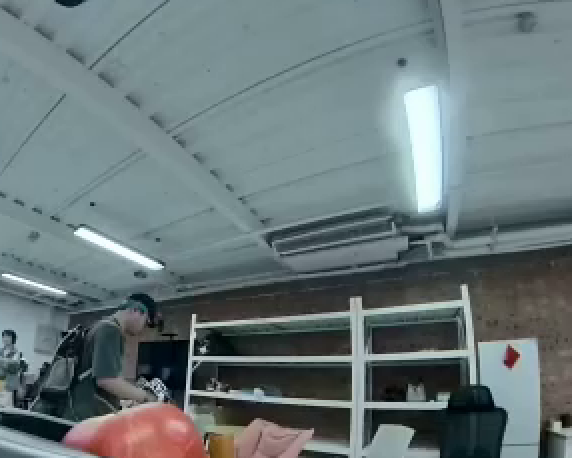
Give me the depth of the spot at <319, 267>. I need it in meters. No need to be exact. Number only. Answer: 3.2
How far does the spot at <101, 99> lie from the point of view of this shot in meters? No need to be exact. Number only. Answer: 1.4
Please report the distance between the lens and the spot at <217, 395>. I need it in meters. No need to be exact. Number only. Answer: 2.5
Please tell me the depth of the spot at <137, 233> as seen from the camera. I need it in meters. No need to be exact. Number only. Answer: 2.9
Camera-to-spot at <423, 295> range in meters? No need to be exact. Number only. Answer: 2.9
